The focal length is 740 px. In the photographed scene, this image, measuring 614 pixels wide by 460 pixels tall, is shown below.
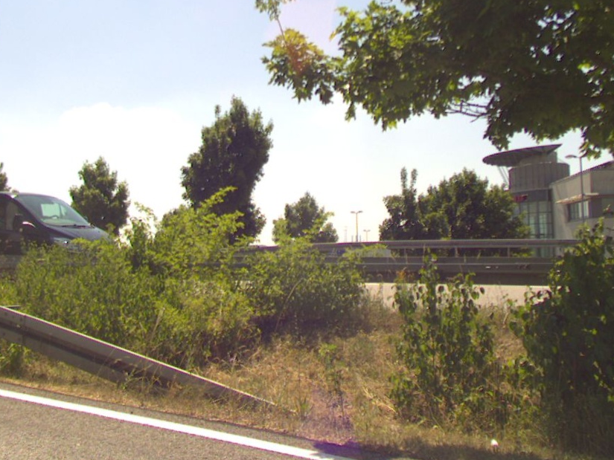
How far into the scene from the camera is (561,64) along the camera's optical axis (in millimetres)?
5093

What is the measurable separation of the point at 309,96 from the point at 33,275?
4693mm

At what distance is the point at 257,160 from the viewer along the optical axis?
36057mm

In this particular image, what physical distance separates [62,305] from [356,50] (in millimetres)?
5439

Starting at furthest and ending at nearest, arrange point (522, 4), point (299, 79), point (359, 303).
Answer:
point (359, 303) > point (299, 79) > point (522, 4)

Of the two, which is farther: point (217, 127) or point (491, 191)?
point (491, 191)

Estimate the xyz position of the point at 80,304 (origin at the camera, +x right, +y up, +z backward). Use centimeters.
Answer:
(-264, -84, -843)

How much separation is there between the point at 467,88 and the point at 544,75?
52 cm

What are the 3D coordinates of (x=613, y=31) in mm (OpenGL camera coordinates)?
(2439, 1558, -6182)

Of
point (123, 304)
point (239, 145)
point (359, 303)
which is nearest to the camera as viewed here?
point (123, 304)

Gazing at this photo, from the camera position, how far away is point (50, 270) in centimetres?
957

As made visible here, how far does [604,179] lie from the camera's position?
75610mm

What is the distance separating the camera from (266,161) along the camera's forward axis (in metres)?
36.8

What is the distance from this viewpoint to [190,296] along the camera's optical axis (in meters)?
8.67

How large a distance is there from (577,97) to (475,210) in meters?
41.1

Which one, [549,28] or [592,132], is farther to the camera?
[592,132]

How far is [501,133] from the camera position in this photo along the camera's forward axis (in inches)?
222

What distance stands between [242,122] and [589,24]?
97.9ft

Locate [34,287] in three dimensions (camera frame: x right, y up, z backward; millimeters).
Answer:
(-3324, -695, -8812)

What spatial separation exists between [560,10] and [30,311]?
21.0 ft

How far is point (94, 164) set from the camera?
5089cm

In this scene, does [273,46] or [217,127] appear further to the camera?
[217,127]

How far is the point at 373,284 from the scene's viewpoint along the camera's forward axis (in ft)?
27.2
